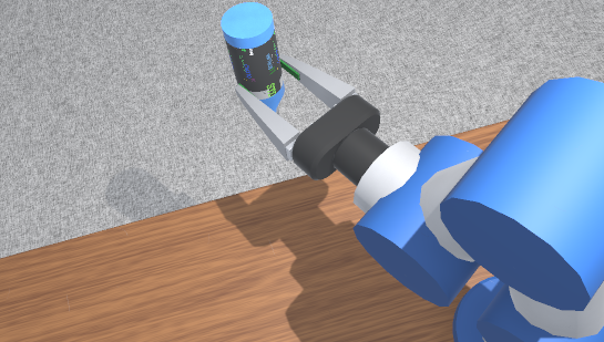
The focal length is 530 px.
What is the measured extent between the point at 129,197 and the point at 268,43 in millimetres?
1219

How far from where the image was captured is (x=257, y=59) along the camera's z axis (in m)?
0.568

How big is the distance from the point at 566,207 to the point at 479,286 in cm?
41.0

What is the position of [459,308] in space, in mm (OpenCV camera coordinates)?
(200, 174, 695)

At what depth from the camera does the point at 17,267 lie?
0.799 meters

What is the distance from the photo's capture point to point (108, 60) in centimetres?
186.7

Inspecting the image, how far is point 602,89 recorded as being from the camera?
34.7cm

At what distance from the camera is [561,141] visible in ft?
1.100

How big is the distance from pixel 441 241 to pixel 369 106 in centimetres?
17.2

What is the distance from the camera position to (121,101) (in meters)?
1.794

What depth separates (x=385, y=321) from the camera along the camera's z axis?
726 mm

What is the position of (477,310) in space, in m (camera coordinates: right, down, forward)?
(0.221, 0.176, 0.688)

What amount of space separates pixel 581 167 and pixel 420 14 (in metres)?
1.616

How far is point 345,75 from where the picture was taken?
1758 millimetres
